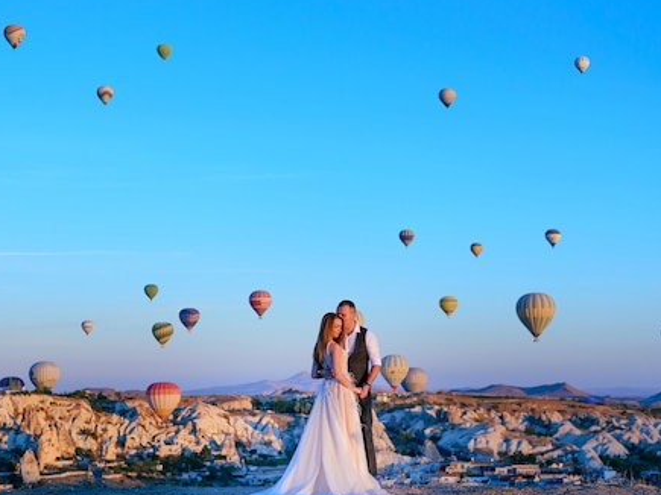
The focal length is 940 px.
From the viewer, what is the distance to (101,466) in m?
31.9

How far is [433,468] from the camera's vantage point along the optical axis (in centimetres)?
2365

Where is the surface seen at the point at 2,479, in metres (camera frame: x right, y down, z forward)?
(-9.55, 6.74, 27.04)

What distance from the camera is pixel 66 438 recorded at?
128ft

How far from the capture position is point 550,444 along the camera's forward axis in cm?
5450

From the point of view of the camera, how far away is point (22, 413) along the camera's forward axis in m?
44.0

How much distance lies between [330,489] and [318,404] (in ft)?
4.24

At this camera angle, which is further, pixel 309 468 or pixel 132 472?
pixel 132 472

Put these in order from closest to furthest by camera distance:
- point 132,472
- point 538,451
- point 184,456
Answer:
point 132,472 < point 184,456 < point 538,451

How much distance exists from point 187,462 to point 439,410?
32921 mm

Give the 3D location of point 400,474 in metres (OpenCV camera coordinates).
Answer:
(1.55, 5.04, 20.77)

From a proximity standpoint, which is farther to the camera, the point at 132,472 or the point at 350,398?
the point at 132,472

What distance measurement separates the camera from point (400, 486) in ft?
52.8

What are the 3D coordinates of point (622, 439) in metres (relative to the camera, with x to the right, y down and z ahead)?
(18.52, 12.22, 59.79)

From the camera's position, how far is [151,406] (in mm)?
52132

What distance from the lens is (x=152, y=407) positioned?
52.0 m

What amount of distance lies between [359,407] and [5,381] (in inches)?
2333

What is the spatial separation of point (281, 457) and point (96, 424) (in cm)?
911

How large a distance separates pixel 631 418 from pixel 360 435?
69.4 metres

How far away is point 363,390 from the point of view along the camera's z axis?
556 inches

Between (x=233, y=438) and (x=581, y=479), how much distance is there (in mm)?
28973

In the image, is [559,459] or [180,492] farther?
[559,459]

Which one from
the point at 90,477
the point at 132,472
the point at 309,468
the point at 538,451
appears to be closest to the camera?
the point at 309,468
